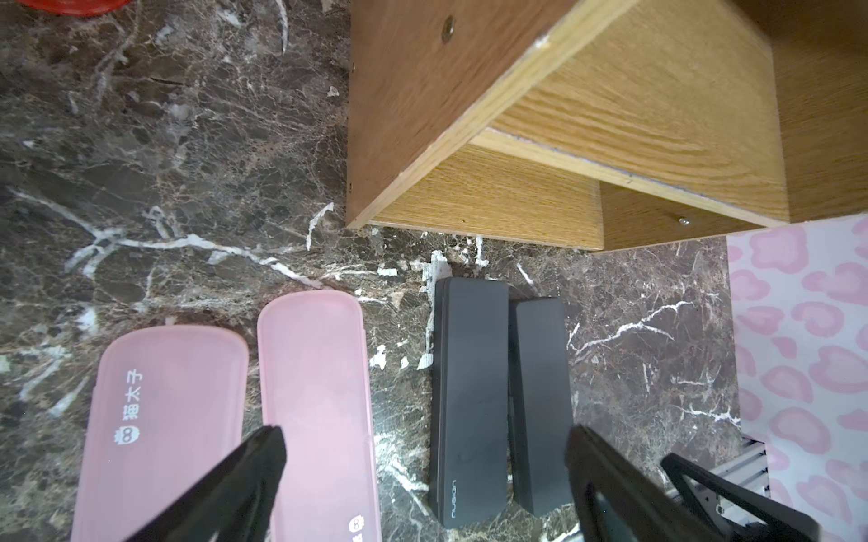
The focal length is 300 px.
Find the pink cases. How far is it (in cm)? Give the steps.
Location: (319, 375)
Endpoints: (263, 422), (372, 414)
Size in the image = √((372 − 263)² + (422 − 414)²) = 109 px
Actual size ≈ 7.5 cm
Distance = focal length × actual size / size in the image = 300 × 7.5 / 109 = 20.6 cm
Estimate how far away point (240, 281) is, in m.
0.219
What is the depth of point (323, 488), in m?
0.215
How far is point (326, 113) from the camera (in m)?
0.255
